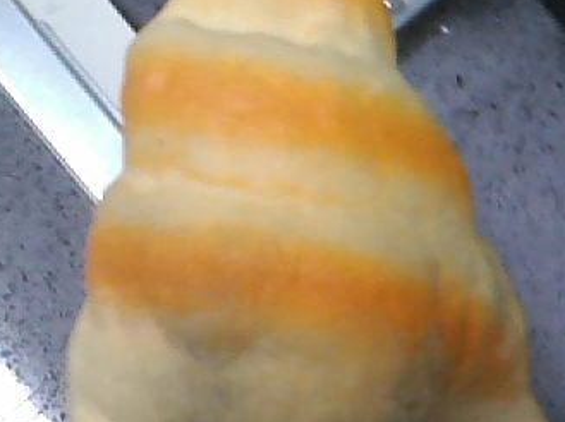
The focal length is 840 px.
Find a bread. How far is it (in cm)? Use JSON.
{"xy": [301, 323], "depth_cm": 10.5}
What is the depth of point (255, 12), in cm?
12.2
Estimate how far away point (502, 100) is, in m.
0.301
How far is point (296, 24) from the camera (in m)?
0.123
